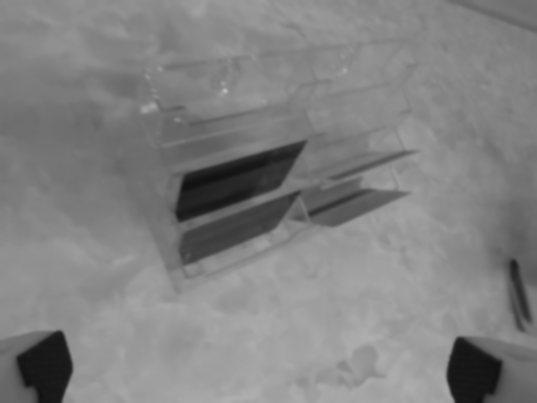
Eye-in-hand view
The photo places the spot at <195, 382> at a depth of 23.8 centimetres.
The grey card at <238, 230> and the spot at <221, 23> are 19.8 centimetres apart.
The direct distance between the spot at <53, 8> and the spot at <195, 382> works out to 27.9 centimetres.
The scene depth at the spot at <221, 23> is 34.3 centimetres.
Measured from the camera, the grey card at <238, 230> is 25.5 centimetres away.
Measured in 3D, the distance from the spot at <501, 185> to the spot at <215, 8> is 36.5 centimetres.
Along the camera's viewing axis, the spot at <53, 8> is 27.7 centimetres out.
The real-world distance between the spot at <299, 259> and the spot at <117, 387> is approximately 15.3 centimetres.
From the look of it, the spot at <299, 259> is 30.1 centimetres from the camera.
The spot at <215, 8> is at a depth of 34.6 centimetres.
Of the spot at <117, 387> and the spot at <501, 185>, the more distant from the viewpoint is the spot at <501, 185>.
